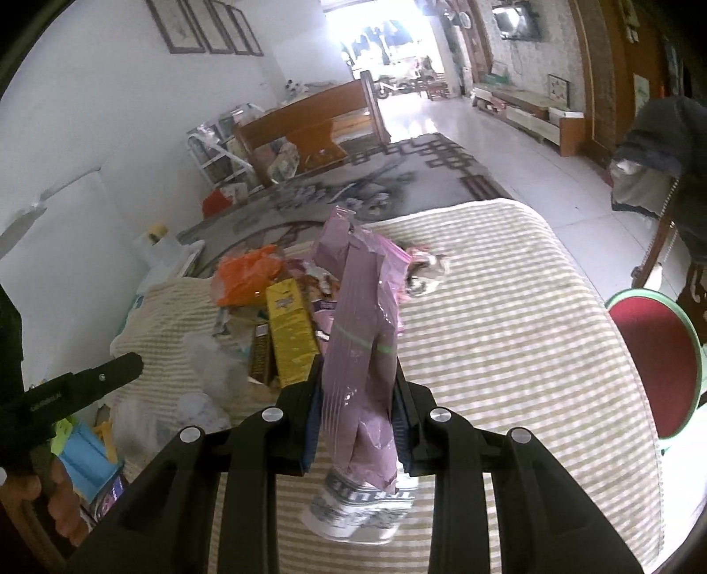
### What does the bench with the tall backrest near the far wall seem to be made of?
Wood

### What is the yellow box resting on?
A striped or checked cloth

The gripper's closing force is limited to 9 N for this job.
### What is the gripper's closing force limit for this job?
9 N

### The spot at pixel [488, 112] is less than 500 centimeters from camera, true?
Yes

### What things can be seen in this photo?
Gripper, wrappers, yellow box, orange plastic, cloth, bench, wall-mounted screen, framed pictures, round basin, a hand

### Can you estimate how far the yellow carton located at [291, 331] is from the crumpled printed wrapper located at [353, 512]? Tell me briefly.
Close to 15.7 centimeters.

